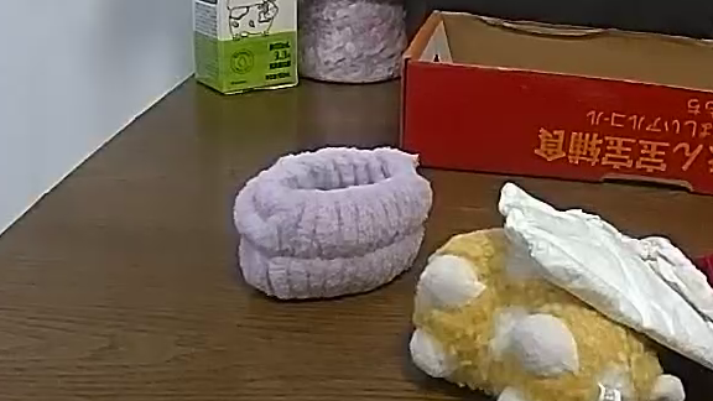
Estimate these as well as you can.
Scanning the image column by column from left to right, which do you reach first, the soft lilac scrunchie or the plush toy?

the soft lilac scrunchie

If this image had been mistakenly mirrored left-to-right, on which side of the white pouch would the soft lilac scrunchie appear, left or right?

right

To get the white pouch centred in the shot as soon as possible, should the camera turn left or right?

right

